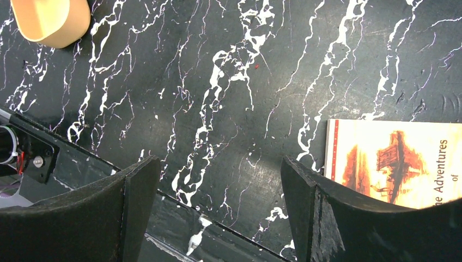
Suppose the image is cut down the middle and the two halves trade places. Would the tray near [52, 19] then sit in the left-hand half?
No.
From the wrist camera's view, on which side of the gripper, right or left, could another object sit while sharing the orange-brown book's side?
Right.
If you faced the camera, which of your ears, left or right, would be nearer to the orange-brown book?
Left.
